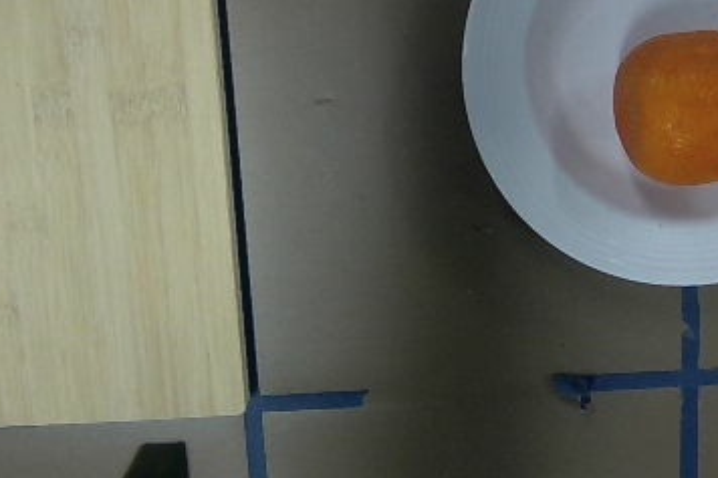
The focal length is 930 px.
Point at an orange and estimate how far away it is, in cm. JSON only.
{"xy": [698, 101], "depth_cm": 41.1}
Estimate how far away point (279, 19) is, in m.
0.47
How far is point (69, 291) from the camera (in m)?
0.49
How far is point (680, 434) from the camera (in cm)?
51.9
